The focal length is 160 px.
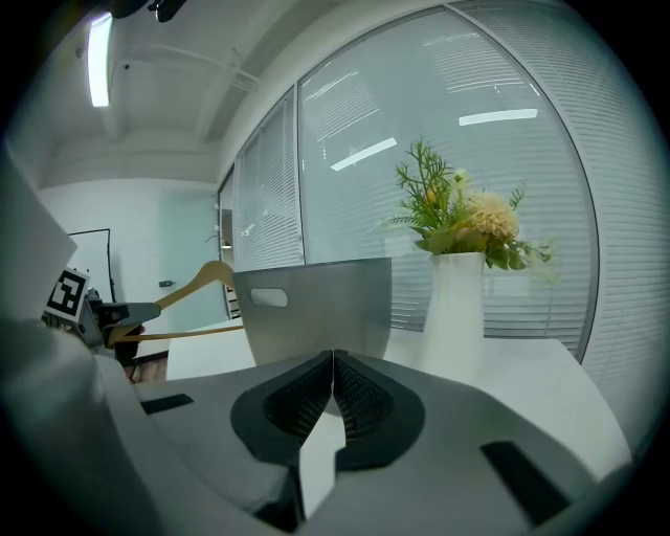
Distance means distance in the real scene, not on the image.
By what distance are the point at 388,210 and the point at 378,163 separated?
7.35 inches

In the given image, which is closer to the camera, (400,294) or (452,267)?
(452,267)

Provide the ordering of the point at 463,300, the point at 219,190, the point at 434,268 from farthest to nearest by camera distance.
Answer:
the point at 219,190 > the point at 434,268 > the point at 463,300

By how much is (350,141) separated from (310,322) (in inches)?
28.05

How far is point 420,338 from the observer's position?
395 mm

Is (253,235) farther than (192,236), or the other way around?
(192,236)

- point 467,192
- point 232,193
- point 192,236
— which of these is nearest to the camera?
point 467,192

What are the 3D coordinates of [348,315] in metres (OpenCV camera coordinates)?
(0.015, 0.053, 0.177)

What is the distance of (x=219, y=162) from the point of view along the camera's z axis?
6.444ft

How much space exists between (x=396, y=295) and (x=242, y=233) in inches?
55.50

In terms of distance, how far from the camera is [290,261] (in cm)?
86.1

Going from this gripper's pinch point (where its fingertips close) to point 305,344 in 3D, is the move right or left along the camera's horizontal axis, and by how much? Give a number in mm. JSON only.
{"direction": "left", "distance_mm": 31}

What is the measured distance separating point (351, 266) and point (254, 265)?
119.8 centimetres

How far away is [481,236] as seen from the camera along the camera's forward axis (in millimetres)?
134

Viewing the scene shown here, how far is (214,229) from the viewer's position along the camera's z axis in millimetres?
2011

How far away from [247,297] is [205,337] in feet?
1.624

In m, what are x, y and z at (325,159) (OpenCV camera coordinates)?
(-0.045, -0.509, 0.648)

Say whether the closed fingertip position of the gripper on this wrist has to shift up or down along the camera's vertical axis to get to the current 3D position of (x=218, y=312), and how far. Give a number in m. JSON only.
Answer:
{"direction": "down", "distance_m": 0.586}

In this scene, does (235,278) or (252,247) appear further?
(252,247)

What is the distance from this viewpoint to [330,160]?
0.630 m

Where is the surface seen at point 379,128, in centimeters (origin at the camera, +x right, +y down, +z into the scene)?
(17.0, -53.7, 47.3)

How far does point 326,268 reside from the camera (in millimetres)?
169

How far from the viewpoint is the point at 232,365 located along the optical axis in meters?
0.331

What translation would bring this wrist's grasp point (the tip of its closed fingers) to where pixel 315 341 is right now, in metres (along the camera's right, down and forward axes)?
(-0.017, 0.036, 0.076)

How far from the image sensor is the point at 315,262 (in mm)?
727

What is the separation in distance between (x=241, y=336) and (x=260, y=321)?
0.405 metres

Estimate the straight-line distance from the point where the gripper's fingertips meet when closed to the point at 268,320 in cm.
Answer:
13.9
